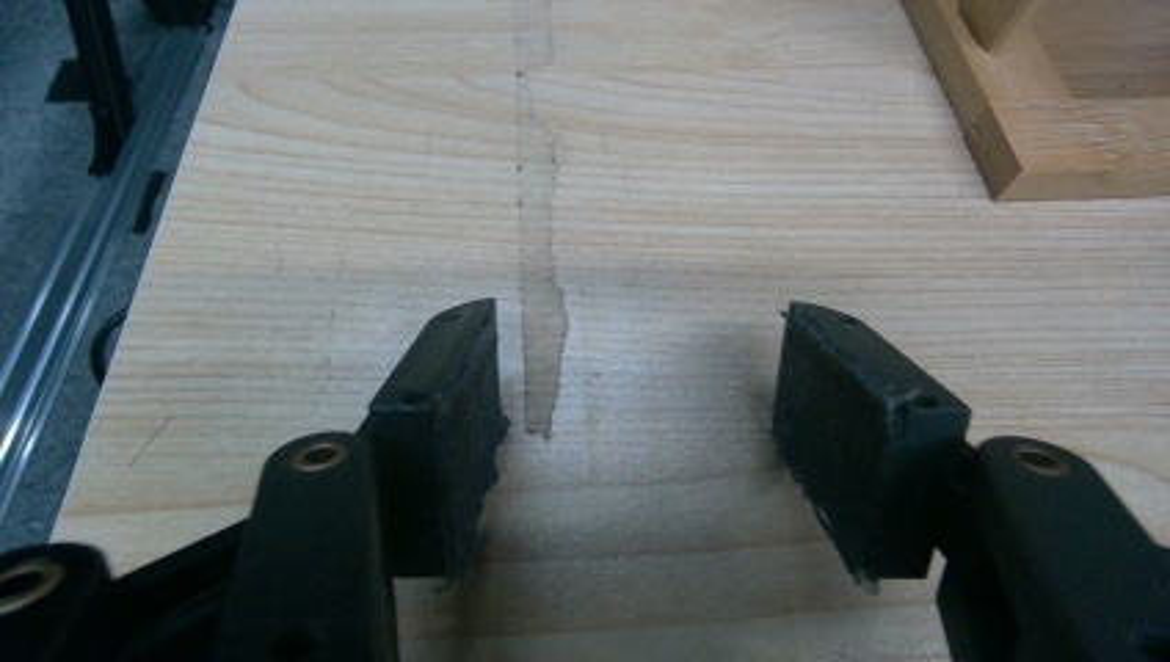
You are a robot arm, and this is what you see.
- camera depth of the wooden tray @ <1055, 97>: 0.132 metres
